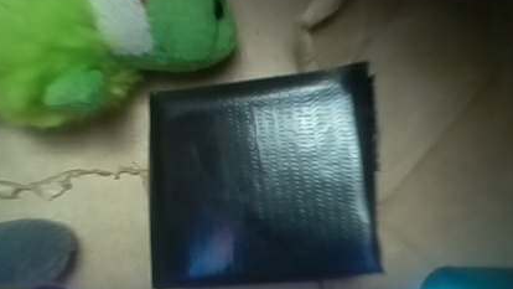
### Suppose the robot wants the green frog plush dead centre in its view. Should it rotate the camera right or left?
left

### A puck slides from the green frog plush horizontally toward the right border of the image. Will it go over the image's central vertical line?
yes

